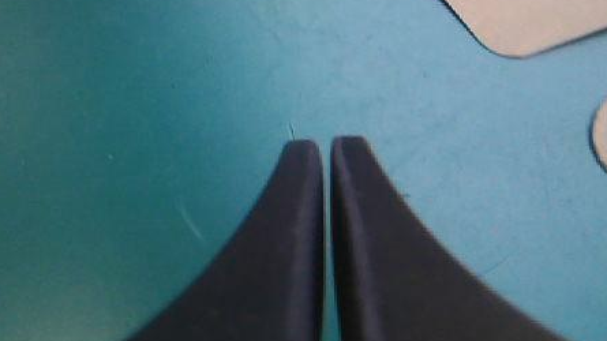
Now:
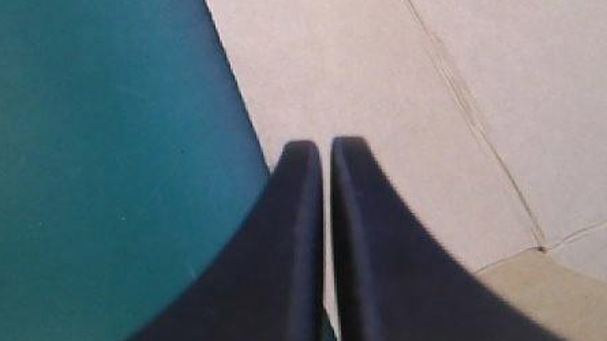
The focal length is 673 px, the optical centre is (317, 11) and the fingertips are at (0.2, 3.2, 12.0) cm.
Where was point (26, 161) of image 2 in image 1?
[21, 93]
